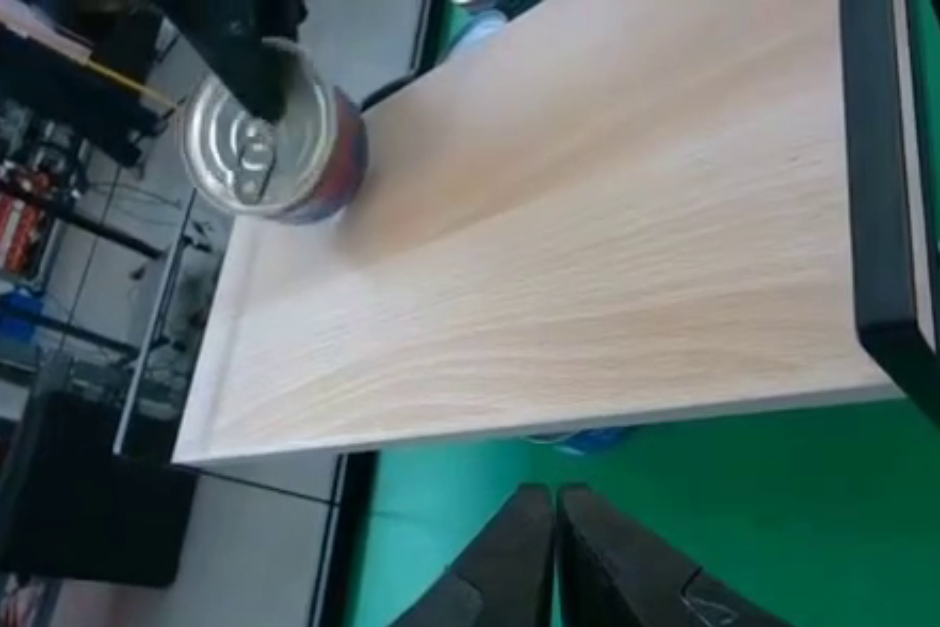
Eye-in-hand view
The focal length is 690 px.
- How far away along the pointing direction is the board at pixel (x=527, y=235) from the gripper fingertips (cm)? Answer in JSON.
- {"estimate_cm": 16.4}
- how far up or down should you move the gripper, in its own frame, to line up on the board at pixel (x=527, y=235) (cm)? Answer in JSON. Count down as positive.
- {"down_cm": -2.2}
